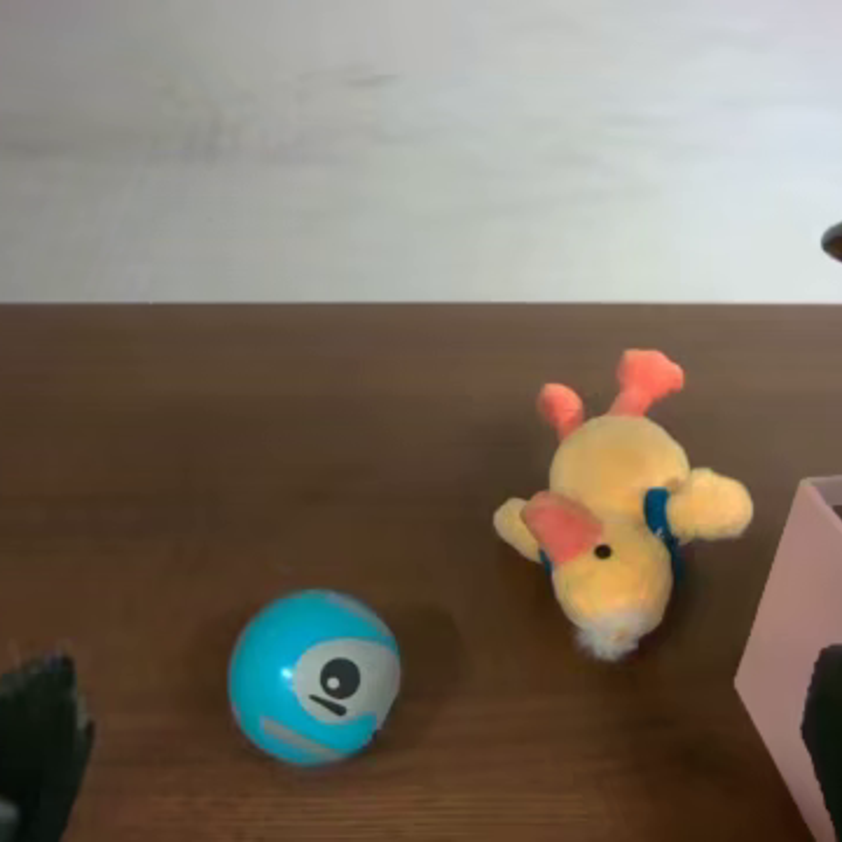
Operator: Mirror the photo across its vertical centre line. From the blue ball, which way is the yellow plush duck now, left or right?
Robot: left
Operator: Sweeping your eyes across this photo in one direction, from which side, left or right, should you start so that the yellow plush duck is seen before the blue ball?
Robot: right
